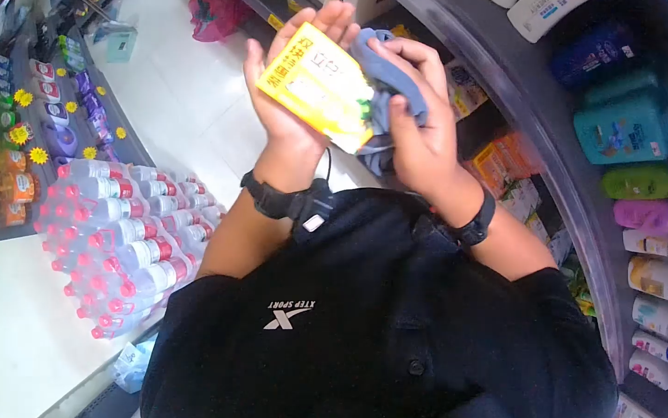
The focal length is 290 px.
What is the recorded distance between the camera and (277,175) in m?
0.295

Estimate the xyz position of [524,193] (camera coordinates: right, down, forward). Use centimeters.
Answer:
(45.2, -3.7, 56.4)

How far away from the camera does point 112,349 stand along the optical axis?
57.1cm

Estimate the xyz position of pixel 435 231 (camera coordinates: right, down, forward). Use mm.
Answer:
(124, 28, 331)

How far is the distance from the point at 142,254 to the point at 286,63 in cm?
75.0

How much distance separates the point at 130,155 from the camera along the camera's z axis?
1278mm

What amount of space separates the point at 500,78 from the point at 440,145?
0.186 m

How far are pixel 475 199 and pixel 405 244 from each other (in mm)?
102

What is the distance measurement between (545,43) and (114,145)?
1.784 metres

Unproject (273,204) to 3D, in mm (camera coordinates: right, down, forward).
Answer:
(-67, -5, 315)

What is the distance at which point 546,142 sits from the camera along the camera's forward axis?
1.006ft

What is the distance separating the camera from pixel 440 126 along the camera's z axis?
232 mm

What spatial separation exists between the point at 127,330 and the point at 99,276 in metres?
0.175

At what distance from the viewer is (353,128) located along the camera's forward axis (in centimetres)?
24.3

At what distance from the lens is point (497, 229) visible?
30.1 cm

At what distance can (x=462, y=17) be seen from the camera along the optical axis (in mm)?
279

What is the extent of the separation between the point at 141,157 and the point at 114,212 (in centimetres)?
83.1

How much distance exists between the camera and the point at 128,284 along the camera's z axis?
56.4 centimetres
